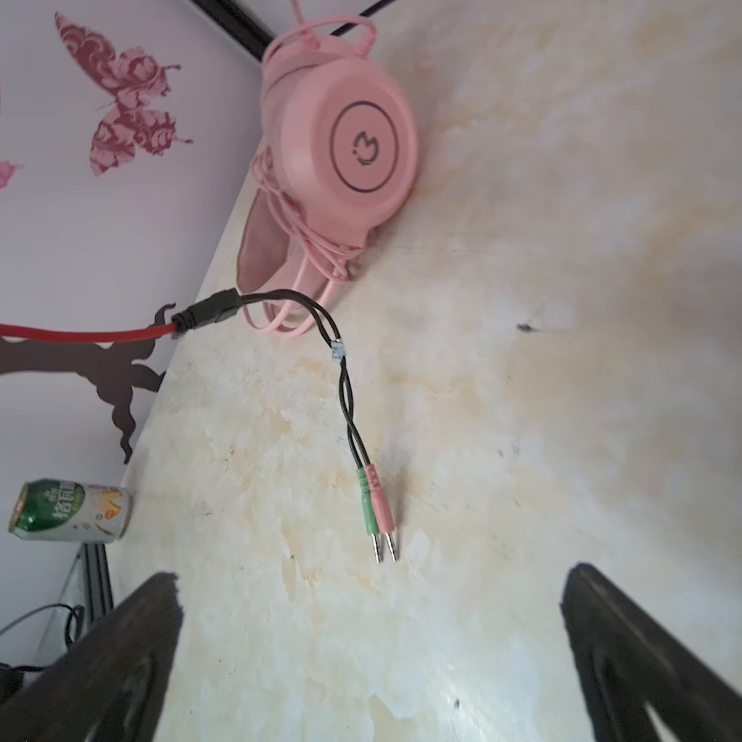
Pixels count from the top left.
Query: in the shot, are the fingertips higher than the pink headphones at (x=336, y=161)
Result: no
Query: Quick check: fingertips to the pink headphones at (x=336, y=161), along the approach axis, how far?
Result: about 0.228 metres
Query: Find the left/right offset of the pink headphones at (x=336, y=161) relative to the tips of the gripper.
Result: left: 0.018 metres
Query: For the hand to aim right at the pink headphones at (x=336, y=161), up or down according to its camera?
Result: up
